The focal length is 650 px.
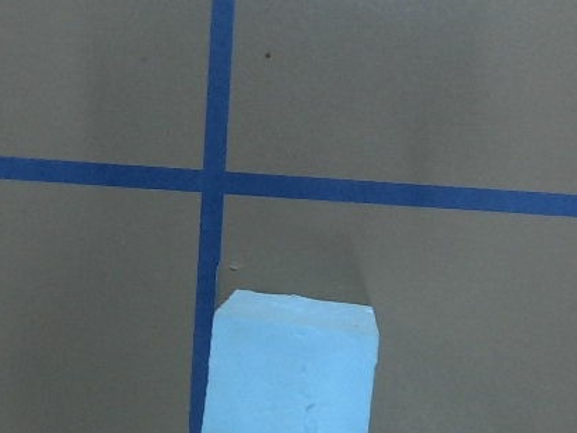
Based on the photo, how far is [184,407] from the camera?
0.309 metres

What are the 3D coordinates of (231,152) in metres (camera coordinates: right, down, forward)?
(-0.026, -0.030, 0.300)

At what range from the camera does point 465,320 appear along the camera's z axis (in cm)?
29.7

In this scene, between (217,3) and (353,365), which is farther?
(217,3)

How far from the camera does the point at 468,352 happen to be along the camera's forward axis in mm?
298

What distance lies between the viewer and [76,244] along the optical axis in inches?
12.11

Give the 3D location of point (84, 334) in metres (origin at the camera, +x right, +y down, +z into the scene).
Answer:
(-0.095, 0.055, 0.310)

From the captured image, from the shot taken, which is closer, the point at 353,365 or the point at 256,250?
the point at 353,365

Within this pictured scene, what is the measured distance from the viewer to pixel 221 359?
0.765 ft

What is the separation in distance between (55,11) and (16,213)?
0.094m

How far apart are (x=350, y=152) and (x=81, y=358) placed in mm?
159

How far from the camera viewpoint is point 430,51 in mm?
291

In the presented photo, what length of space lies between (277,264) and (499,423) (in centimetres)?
12.9

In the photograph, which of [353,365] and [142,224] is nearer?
[353,365]

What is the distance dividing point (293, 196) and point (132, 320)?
9.5 centimetres

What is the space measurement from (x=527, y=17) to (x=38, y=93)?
0.226 m

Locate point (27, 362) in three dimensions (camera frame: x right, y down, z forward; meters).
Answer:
(-0.123, 0.069, 0.312)

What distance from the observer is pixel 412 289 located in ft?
0.978

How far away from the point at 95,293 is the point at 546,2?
24.7 centimetres

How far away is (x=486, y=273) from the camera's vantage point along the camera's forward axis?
0.969 feet

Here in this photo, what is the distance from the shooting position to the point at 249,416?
9.14 inches
